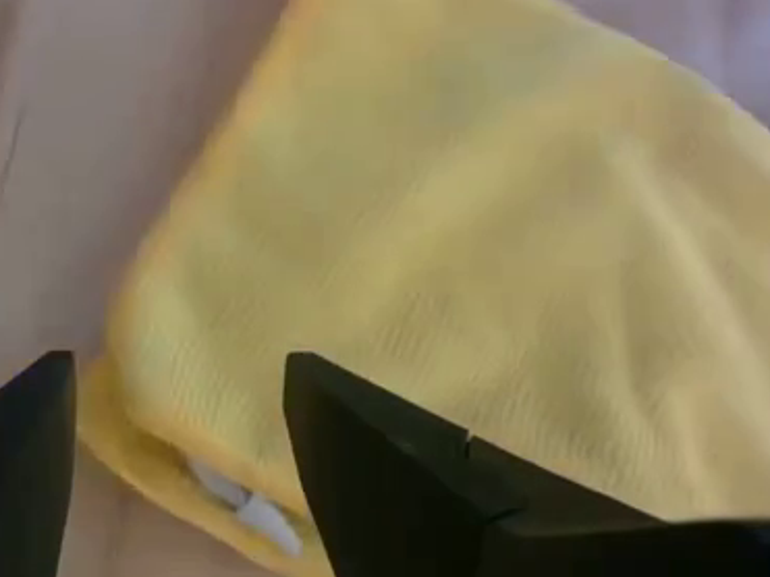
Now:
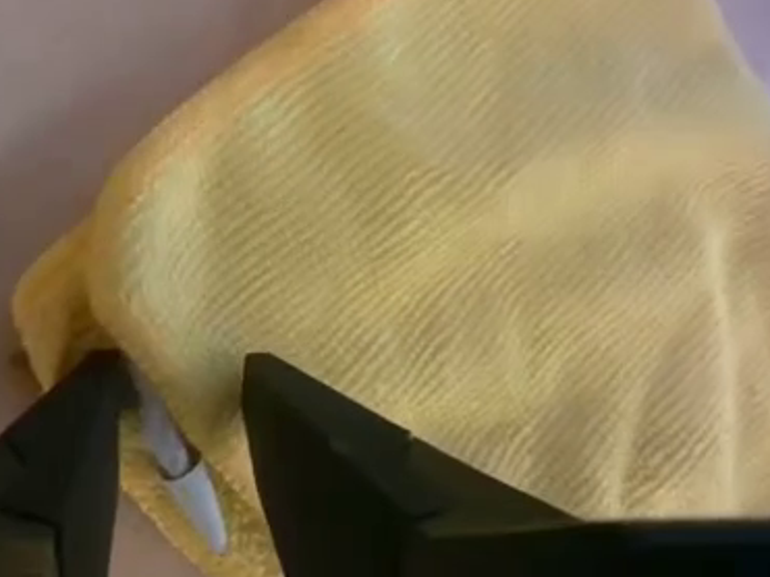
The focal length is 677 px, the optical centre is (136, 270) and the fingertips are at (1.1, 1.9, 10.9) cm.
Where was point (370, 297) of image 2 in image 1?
[342, 322]
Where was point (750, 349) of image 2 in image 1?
[710, 235]
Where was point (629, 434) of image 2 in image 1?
[622, 349]
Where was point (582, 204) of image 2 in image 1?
[493, 182]
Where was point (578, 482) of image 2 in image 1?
[591, 411]
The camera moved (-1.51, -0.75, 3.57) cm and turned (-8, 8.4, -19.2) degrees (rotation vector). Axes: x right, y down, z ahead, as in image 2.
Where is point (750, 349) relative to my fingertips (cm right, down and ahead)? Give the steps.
Same point in image 1: (710, 235)
Lens distortion: small
With the camera's turn undone = (710, 235) rotated by (8, -8.4, 19.2) degrees = (555, 306)
Parallax in x = 555 - 750 = -195 px
Pixels from centre = 555 - 136 = 419 px
Depth = (focal length * move right - pixels from centre * move ahead) / parallax = (677 * (-1.51) - 419 * 3.57) / (-195) = (-1022.27 - 1495.83) / (-195) = -2518.1 / (-195) = 12.9 cm
Right of the camera: about 11.9 cm
Down from the camera: about 1.5 cm
From the fingertips = (right, down, depth) - fingertips = (11.9, 1.5, 12.9) - (1.1, 1.9, 10.9) = (10.8, -0.4, 2.0) cm
Between the fingers? no
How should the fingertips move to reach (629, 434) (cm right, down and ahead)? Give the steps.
Same point in image 1: (622, 349)
Lens distortion: small
With the camera's turn undone = (622, 349) rotated by (8, -8.4, 19.2) degrees = (447, 377)
Parallax in x = 447 - 629 = -182 px
Pixels from centre = 447 - 136 = 311 px
Depth = (focal length * move right - pixels from centre * move ahead) / parallax = (677 * (-1.51) - 311 * 3.57) / (-182) = (-1022.27 - 1110.27) / (-182) = -2132.54 / (-182) = 11.7 cm
Right of the camera = (x - centre x) * depth / focal length = (629 - 136) * 11.7 / 677 = 8.5 cm
Down from the camera = (y - centre y) * depth / focal length = (434 - 270) * 11.7 / 677 = 2.8 cm
From the fingertips = (right, down, depth) - fingertips = (8.5, 2.8, 11.7) - (1.1, 1.9, 10.9) = (7.4, 0.9, 0.8) cm
Between the fingers? no
